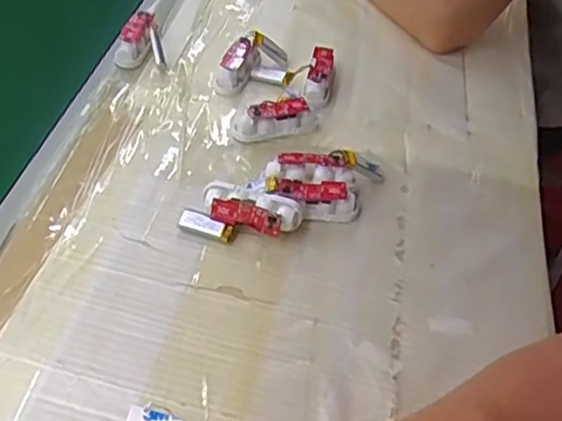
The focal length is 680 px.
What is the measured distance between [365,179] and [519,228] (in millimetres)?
105

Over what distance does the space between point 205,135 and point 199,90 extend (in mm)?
62

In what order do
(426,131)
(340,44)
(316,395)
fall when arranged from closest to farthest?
(316,395)
(426,131)
(340,44)

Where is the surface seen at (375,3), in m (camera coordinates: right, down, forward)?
(0.087, -0.189, 0.622)

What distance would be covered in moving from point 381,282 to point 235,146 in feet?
0.48

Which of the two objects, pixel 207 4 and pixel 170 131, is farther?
pixel 207 4

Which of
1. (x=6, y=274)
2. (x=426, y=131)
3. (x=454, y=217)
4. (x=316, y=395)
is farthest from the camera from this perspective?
(x=426, y=131)

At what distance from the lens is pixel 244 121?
1.561 feet

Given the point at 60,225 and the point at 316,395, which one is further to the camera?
the point at 60,225

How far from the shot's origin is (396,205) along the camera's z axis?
45.1 centimetres

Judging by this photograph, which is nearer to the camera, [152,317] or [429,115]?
[152,317]

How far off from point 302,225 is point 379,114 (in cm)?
12.8

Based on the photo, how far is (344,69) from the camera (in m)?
0.55

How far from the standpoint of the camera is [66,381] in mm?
346

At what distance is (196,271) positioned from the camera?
399 millimetres

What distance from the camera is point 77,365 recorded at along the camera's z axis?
353mm

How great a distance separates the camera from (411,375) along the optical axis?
364mm

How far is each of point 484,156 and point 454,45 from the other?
0.14m

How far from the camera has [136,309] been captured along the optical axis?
0.38 meters

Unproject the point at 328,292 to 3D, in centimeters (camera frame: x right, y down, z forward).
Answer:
(2.8, 4.8, 39.7)

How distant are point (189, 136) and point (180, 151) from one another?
16 millimetres

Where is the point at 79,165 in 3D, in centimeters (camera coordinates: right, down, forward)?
(-13.5, -3.0, 45.1)

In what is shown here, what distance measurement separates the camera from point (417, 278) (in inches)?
16.23
